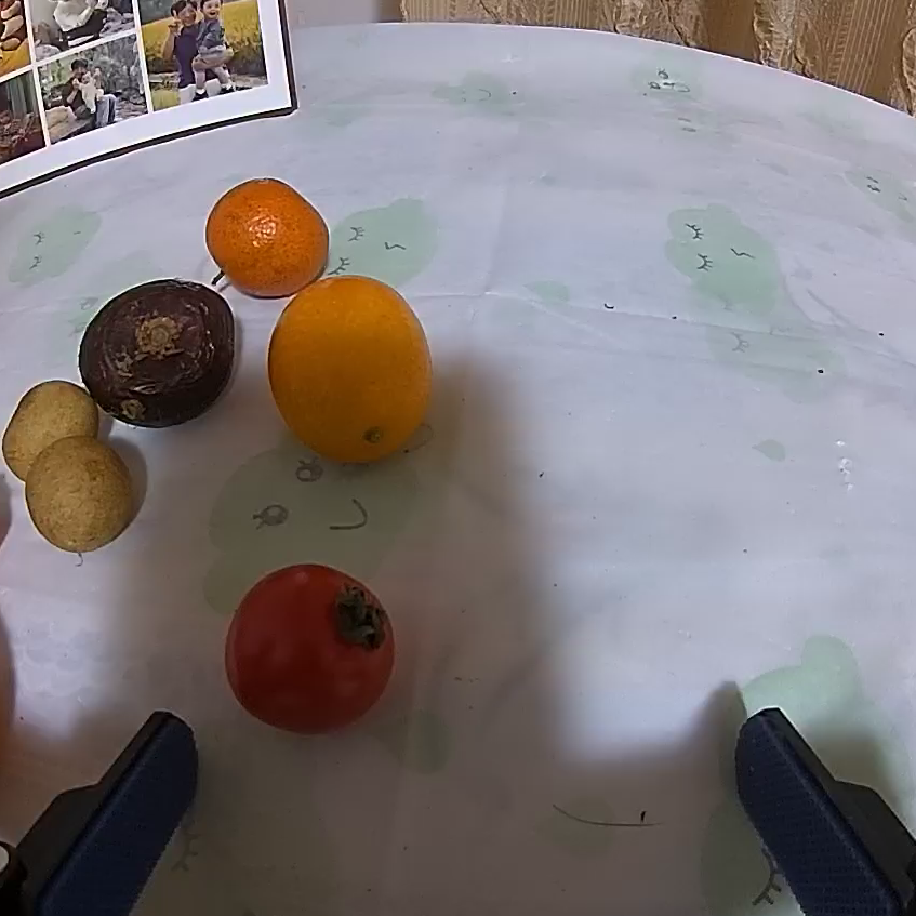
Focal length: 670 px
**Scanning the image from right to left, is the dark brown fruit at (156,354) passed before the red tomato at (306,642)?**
no

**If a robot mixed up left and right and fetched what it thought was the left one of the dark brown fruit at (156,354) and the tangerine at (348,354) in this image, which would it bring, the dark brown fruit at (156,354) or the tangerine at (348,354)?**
the tangerine

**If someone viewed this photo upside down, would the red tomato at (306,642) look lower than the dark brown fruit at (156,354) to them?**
no

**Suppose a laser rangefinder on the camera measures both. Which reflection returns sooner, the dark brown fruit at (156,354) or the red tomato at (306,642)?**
the red tomato

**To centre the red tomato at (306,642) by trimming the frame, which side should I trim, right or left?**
right

